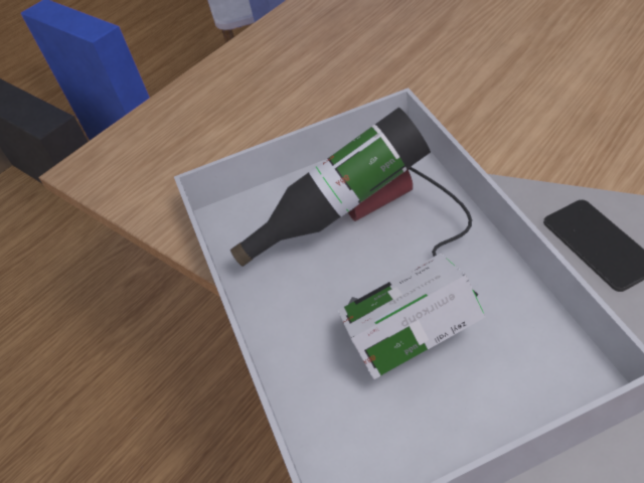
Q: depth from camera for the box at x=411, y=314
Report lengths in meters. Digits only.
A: 0.757
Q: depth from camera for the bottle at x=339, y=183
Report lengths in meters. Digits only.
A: 0.886
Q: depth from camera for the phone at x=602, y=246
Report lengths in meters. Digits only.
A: 0.894
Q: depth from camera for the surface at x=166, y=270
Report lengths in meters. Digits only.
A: 2.031
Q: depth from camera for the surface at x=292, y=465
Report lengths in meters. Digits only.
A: 0.692
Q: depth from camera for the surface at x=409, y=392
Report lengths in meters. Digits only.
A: 0.803
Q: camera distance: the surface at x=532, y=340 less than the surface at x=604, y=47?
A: Yes
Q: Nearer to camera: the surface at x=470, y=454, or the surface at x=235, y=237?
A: surface at x=470, y=454
